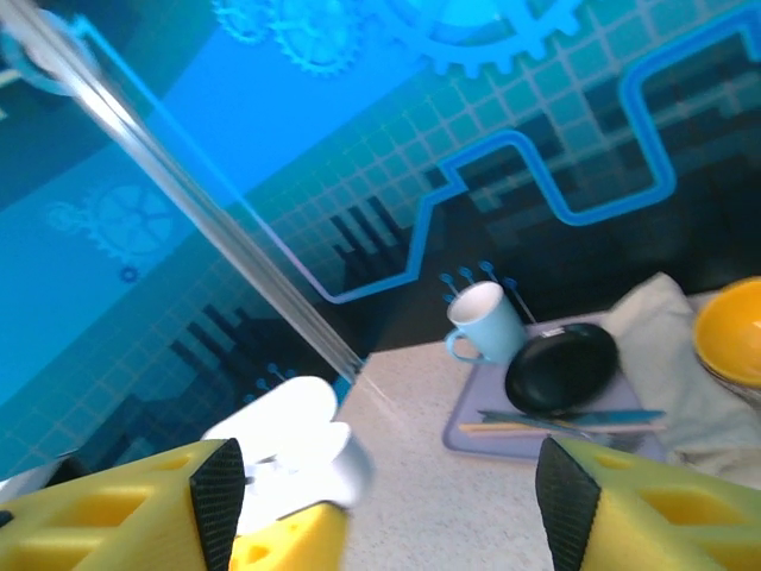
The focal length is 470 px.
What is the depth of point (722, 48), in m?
0.41
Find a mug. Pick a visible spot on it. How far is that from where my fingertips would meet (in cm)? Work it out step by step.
Where the fingertips would meet: pixel (389, 463), depth ≈ 9.3 cm
Mug: pixel (482, 314), depth ≈ 68.4 cm
Forward = object depth − fingertip depth = 68.4 − 9.3 = 59.1 cm
Right of the fingertips ≈ 14.5 cm
Down from the fingertips ≈ 0.1 cm
Distance = √(forward² + right² + down²) = √(59.1² + 14.5² + 0.1²) = 60.9 cm
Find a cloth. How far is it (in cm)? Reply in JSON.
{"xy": [711, 434], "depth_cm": 39.1}
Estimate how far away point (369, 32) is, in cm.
53.1
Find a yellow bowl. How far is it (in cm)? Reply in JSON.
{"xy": [728, 326], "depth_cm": 44.3}
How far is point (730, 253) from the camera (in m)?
0.52
